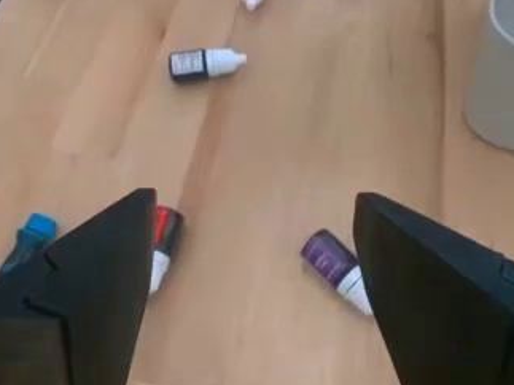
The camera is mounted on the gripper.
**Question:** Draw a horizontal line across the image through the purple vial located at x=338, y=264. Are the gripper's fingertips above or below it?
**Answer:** Above.

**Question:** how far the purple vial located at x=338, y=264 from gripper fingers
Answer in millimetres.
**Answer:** 145 mm.

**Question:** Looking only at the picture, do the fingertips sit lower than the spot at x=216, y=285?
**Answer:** No.

